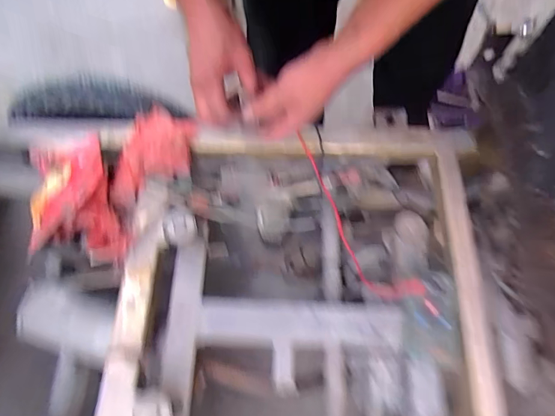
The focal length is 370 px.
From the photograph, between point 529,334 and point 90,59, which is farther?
point 90,59

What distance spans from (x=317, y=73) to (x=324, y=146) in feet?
0.557

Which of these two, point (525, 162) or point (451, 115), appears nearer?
point (525, 162)

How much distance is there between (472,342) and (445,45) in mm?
448

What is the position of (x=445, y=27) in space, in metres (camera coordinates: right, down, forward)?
(0.265, -0.284, 0.589)

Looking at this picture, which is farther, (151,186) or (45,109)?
(45,109)

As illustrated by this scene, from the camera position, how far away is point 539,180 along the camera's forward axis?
1.221ft

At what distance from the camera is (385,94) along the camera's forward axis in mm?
713

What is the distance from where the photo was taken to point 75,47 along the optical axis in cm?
112.7

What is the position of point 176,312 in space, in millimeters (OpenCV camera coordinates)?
(-138, 143, 512)

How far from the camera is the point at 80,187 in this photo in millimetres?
474

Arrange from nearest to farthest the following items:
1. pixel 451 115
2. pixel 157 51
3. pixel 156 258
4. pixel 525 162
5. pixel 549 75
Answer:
pixel 549 75 < pixel 525 162 < pixel 156 258 < pixel 451 115 < pixel 157 51

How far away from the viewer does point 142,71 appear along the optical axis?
115.3 centimetres

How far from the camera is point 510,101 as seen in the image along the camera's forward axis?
1.385ft

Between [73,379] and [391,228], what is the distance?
60.2 centimetres

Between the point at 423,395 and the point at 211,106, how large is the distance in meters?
0.434

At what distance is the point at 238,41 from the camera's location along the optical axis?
0.407m

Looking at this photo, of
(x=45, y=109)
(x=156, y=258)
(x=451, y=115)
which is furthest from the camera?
(x=451, y=115)

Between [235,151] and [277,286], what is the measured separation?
450 mm

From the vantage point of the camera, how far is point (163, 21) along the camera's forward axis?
1.170 metres

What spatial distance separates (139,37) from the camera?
1.161 meters

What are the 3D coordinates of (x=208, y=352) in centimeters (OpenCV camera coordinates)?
(-9.4, 19.7, 51.0)

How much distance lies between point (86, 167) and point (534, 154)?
1.694ft
